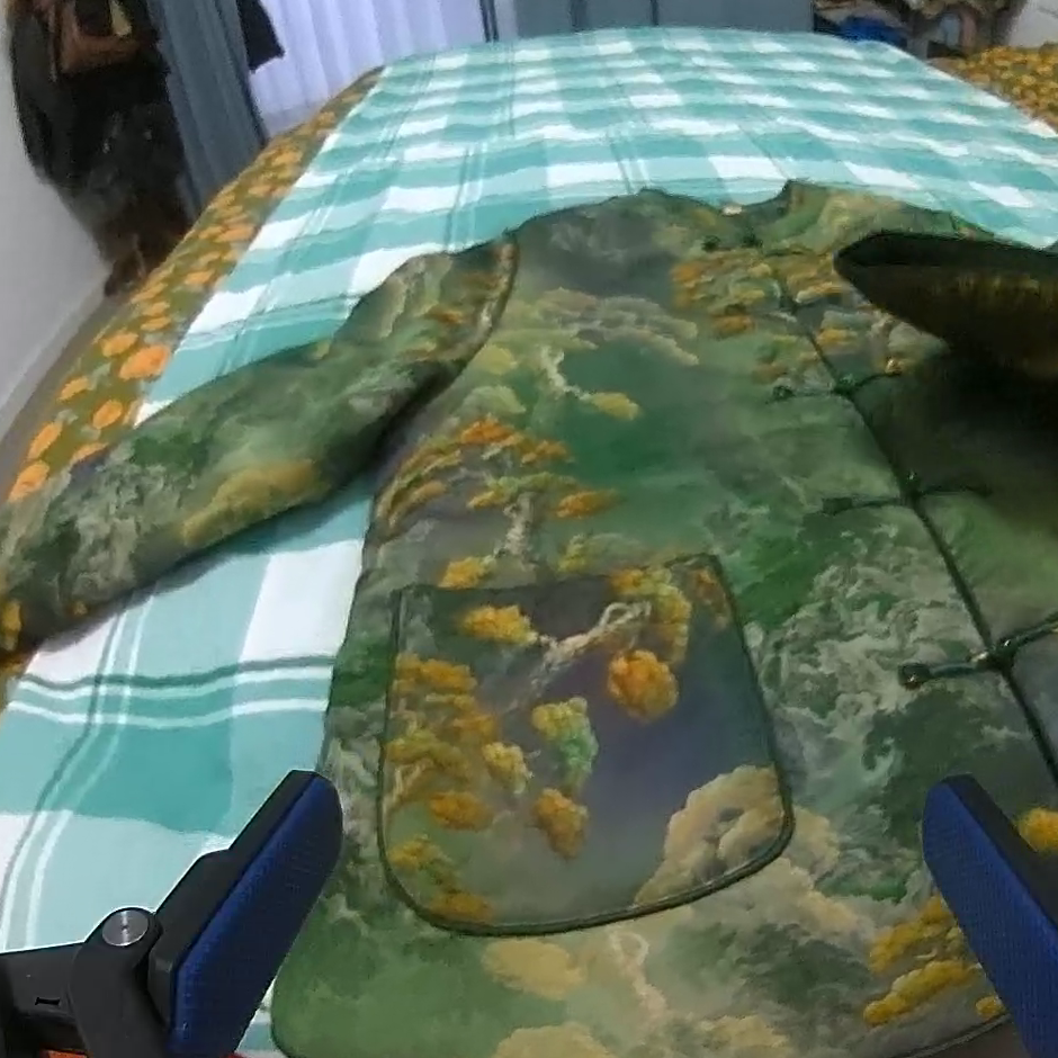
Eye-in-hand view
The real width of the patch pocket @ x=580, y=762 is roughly 13.1 centimeters.
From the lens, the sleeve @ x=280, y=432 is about 35.2 centimeters away.
